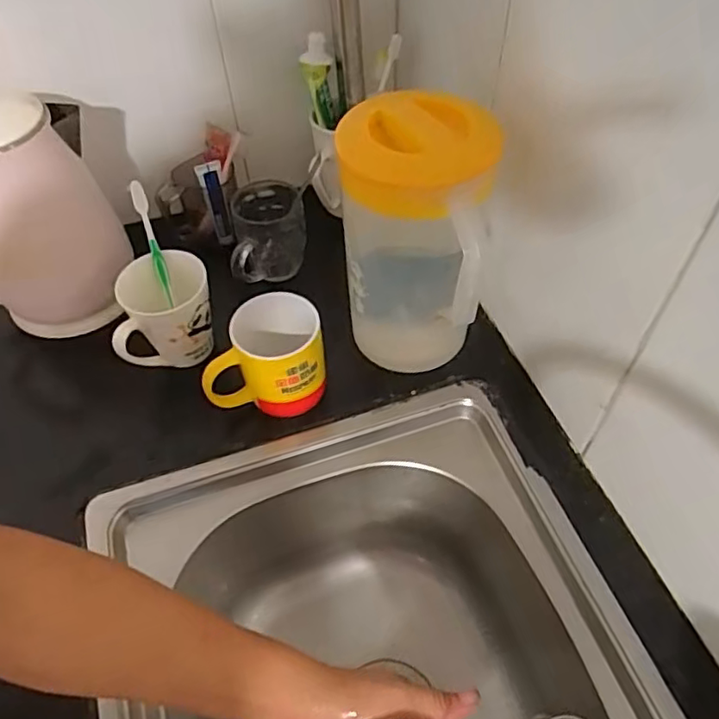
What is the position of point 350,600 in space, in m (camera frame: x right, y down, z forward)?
(-0.010, 0.265, 0.662)

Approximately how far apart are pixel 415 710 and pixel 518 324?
1.223 feet

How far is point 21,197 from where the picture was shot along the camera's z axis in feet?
1.773

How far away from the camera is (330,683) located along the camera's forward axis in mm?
381

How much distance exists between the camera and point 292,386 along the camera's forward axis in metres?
0.545

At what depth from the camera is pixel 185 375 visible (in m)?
0.854

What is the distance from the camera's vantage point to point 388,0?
71.6 cm

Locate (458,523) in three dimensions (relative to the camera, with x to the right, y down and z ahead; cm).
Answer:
(10.4, 17.3, 63.4)

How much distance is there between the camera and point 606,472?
0.514 meters

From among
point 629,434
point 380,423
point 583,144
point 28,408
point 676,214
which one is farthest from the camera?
point 28,408

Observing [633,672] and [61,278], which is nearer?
[633,672]

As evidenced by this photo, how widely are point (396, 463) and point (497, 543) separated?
151 mm

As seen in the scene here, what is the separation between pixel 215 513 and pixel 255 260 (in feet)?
0.910

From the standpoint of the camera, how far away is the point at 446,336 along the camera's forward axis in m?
0.611

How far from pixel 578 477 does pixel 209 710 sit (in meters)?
0.349

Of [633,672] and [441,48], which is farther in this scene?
[441,48]

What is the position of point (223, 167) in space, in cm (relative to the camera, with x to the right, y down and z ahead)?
(-15.6, -22.0, 69.2)

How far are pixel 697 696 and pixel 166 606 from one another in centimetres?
38.5

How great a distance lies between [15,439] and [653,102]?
2.769 feet

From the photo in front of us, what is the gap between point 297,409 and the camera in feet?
1.888

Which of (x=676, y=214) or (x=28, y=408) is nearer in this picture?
(x=676, y=214)

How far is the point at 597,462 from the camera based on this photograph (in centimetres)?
52.2

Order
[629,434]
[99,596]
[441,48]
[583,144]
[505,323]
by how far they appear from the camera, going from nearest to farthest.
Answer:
[99,596], [583,144], [629,434], [505,323], [441,48]
